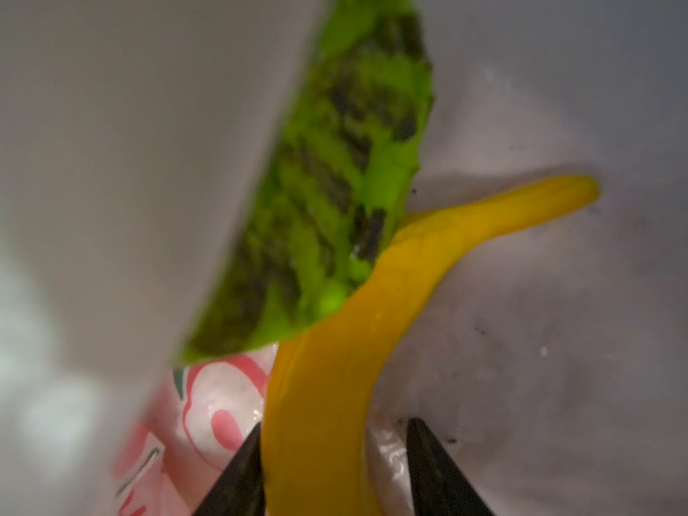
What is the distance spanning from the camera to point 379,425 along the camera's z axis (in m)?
0.098

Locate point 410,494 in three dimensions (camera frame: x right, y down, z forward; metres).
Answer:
(0.023, 0.078, 0.100)

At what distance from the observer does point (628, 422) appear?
86 millimetres

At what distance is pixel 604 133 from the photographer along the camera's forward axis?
7.5 cm

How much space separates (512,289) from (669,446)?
0.063m

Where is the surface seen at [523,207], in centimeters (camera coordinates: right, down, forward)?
(4.7, -1.2, 7.8)

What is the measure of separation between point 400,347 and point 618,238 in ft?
0.210

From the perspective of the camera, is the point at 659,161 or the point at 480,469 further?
the point at 480,469

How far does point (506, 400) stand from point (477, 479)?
0.096 ft

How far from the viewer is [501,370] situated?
9.0cm

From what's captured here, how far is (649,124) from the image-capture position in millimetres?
73

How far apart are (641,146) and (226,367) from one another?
0.447ft

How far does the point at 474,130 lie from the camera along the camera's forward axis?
0.261 feet

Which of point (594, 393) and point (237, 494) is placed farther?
point (594, 393)

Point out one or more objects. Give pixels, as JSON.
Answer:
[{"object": "green dark-streaked fruit", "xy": [331, 179]}, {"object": "long yellow banana", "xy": [331, 357]}]

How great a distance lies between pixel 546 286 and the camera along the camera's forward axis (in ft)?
0.275

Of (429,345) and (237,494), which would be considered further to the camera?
(429,345)

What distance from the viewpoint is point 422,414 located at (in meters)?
0.096
